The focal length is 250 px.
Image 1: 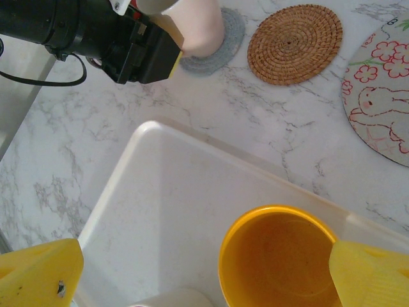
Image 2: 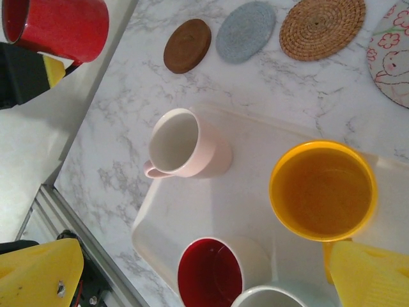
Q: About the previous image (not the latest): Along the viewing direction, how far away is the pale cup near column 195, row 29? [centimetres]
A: 28.8
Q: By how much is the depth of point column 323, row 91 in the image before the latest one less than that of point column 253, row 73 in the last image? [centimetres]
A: 11.6
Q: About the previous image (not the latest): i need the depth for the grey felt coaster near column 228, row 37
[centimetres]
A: 34.2
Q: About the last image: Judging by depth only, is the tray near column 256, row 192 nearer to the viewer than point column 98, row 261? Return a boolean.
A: true
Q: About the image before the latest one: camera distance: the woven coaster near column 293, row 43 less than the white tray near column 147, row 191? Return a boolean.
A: true
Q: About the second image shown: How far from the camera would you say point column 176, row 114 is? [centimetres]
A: 31.8
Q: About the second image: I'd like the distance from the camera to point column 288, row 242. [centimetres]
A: 29.4
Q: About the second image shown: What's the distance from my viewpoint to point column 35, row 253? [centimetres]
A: 7.8
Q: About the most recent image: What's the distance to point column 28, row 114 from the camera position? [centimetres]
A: 61.9
